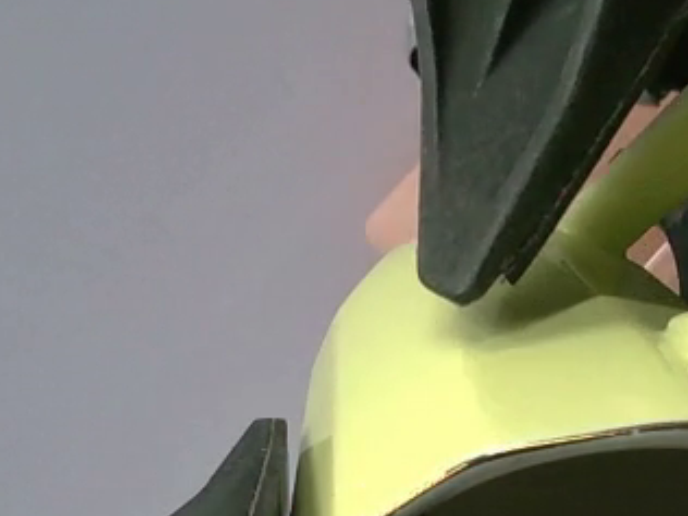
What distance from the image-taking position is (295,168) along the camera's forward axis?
2.213 feet

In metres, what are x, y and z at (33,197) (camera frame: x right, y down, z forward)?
(-0.220, -0.042, 0.620)

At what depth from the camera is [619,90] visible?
10.9cm

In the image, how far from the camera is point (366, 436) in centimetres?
10.6

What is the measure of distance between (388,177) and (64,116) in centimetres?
24.8

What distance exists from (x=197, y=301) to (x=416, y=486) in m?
0.585

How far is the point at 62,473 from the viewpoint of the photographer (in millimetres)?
641

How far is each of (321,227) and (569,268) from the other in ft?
1.832

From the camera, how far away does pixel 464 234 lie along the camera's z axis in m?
0.111

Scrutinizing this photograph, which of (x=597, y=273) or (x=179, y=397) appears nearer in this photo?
(x=597, y=273)

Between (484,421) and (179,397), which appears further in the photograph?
(179,397)

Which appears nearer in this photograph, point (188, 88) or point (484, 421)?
point (484, 421)

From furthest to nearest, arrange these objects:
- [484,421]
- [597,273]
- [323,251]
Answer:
1. [323,251]
2. [597,273]
3. [484,421]

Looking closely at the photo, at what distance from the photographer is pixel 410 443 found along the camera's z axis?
0.097 meters

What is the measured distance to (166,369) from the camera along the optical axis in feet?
2.160

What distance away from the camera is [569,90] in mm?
107

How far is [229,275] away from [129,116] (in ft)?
0.448

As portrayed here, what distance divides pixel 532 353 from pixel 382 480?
0.084 feet

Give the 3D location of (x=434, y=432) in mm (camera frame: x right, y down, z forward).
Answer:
(10, 20, 96)

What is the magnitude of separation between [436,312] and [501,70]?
3.6 centimetres

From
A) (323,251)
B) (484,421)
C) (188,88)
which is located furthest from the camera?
(323,251)

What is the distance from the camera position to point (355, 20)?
67.8 centimetres

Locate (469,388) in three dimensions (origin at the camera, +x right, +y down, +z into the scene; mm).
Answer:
(15, 16, 102)
